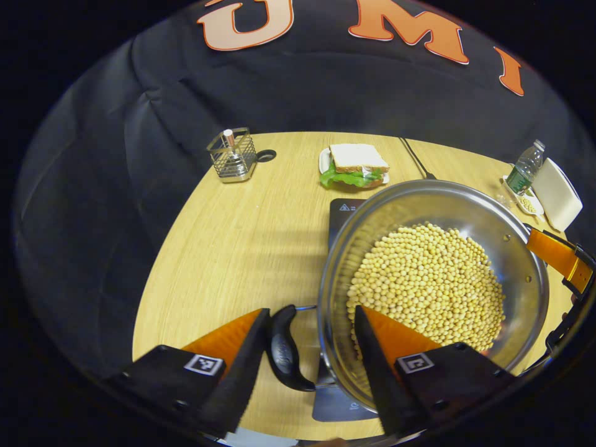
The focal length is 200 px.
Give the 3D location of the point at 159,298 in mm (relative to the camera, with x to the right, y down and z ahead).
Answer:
(-230, 139, 248)

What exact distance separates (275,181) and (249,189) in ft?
0.18

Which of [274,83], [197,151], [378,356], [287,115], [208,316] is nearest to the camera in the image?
[378,356]

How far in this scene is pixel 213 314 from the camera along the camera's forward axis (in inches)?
9.04

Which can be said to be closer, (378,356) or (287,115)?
(378,356)

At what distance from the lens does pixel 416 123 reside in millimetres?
417

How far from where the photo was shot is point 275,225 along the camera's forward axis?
31.6 centimetres

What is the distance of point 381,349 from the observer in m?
0.07

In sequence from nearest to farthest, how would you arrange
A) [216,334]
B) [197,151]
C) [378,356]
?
[378,356]
[216,334]
[197,151]

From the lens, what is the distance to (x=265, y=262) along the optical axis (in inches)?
10.81

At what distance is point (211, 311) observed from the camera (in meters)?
0.23

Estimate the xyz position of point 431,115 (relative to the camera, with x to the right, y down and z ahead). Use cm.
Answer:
(36.9, -34.6, 37.8)

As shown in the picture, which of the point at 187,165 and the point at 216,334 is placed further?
the point at 187,165

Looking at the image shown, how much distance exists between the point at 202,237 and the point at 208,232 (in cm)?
1.6

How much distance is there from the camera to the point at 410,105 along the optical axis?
0.38 metres

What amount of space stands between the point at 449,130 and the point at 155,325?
856mm

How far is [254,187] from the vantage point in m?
0.38

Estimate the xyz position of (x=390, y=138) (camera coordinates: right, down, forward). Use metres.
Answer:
(0.258, -0.272, 0.467)

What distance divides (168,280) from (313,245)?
250 mm

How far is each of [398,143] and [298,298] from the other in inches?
19.53

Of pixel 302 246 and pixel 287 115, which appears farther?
pixel 287 115

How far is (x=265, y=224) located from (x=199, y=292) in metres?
0.16

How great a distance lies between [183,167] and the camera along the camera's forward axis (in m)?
0.61
